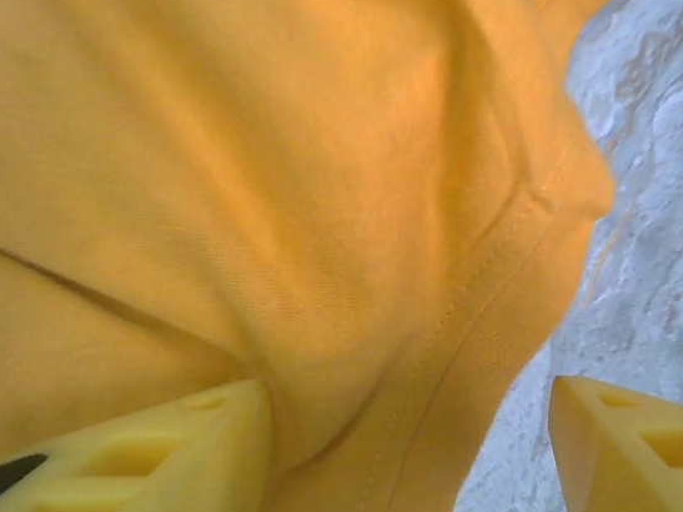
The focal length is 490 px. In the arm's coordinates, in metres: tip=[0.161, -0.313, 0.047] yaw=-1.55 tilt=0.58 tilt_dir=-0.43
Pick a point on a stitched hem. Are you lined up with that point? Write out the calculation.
Stitched hem: at (496, 284)
Spot straight below the gripper: (383, 378)
Offset right in the image ~ 0.028 m
Offset up in the image ~ 0.021 m
Image right, in the arm's axes = (cos(yaw), sin(yaw)) = (cos(-1.55), sin(-1.55)) = (0.021, -1.000)
Image up, in the arm's axes = (-sin(yaw), cos(yaw)) = (1.000, 0.021)
Move = offset right * image right + offset up * image up = 0.028 * (0.021, -1.000) + 0.021 * (1.000, 0.021) = (0.022, -0.028) m
New position = tip + move = (0.161, -0.313) + (0.022, -0.028) = (0.183, -0.341) m
Length of the move = sqrt(0.022**2 + (-0.028)**2) = 0.036 m
Lined up (within 0.02 m)? 0.036 >= 0.02, so no
